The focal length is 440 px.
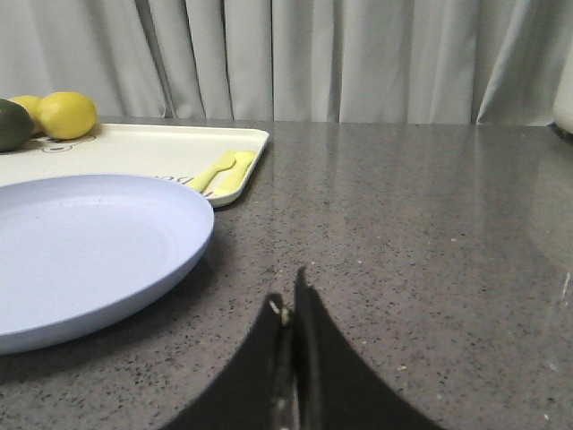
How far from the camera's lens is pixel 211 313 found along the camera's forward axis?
0.27 m

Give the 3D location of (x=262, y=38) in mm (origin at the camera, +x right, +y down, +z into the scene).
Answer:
(-33, -266, 709)

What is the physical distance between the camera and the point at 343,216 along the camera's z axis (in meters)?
0.40

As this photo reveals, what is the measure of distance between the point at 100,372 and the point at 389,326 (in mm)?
160

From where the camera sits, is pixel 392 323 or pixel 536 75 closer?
pixel 392 323

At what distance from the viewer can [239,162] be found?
515 mm

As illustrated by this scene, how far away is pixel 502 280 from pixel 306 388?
0.27 m

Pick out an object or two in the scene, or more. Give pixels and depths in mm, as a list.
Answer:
- pale lavender-blue plate [80,252]: 331 mm
- off-white tray [152,149]: 583 mm

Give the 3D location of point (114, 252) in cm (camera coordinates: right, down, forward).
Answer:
(-12.7, 3.5, 33.1)

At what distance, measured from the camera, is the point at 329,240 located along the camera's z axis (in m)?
0.36

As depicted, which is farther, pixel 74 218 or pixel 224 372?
pixel 74 218

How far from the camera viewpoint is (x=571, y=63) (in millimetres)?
604

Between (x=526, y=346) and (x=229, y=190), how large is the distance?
0.27 m

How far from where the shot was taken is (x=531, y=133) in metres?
0.68

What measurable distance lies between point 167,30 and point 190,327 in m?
0.58

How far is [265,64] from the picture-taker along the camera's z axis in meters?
0.73

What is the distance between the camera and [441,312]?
0.895ft

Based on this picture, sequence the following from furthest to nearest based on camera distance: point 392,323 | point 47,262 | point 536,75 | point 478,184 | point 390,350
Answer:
point 536,75 > point 478,184 > point 47,262 > point 392,323 > point 390,350
